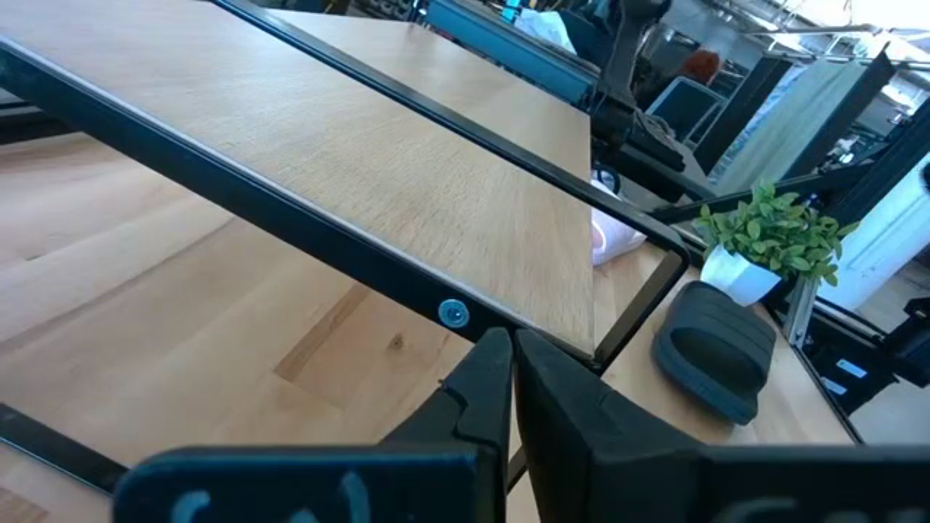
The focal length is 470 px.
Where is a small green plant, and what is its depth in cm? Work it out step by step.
Position in the image: (776, 231)
Edge pixels: (764, 267), (783, 195)
Size in pixels = sqrt((783 - 764)**2 + (267 - 195)**2) = 74 px
Physical size ~ 10.3 cm
Distance from the camera = focal length * physical size / size in pixels = 470 * 10.3 / 74 = 65.4 cm
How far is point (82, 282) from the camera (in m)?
0.249
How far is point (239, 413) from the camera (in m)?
0.225
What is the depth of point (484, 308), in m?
0.117
